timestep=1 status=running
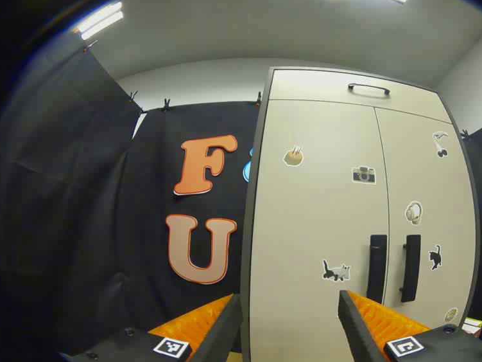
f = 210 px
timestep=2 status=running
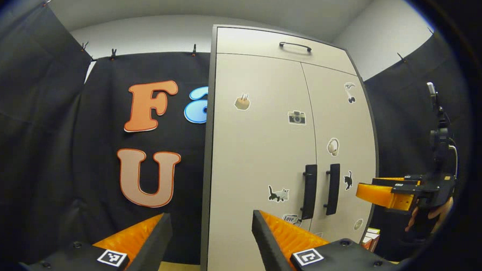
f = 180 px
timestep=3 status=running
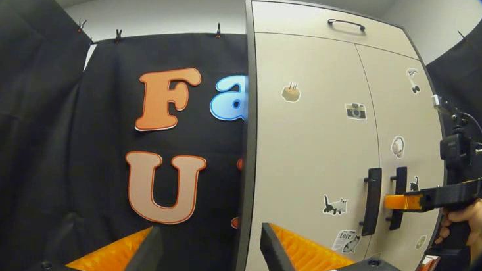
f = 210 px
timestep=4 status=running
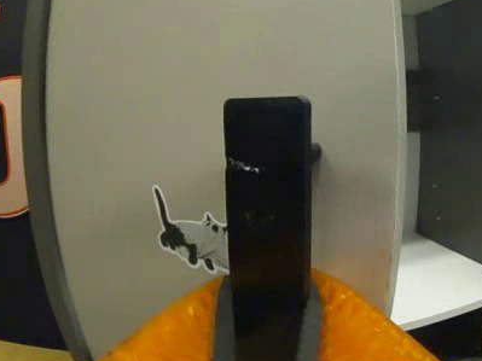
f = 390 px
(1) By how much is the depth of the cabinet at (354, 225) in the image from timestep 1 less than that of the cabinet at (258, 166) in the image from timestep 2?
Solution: 63 mm
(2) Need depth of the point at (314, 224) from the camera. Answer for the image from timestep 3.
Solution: around 337 mm
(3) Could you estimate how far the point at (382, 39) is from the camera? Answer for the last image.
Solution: around 130 mm
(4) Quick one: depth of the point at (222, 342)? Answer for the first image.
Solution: around 82 mm
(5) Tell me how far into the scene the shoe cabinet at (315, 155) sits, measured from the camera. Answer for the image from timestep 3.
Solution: around 367 mm
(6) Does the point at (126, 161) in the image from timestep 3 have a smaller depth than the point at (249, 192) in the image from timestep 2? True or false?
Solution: false
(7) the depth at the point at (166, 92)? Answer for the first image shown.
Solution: around 1997 mm
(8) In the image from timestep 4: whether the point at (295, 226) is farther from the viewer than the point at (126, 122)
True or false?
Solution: false
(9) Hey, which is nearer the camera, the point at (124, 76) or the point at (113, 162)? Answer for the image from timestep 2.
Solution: the point at (113, 162)
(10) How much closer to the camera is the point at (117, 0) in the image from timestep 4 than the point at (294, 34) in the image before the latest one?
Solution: 286 mm
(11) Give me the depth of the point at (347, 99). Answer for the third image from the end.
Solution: around 475 mm
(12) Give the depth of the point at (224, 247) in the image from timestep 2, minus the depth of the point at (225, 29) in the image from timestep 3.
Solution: -851 mm
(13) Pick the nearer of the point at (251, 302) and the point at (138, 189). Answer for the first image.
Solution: the point at (251, 302)
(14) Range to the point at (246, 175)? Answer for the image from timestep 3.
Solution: around 352 mm
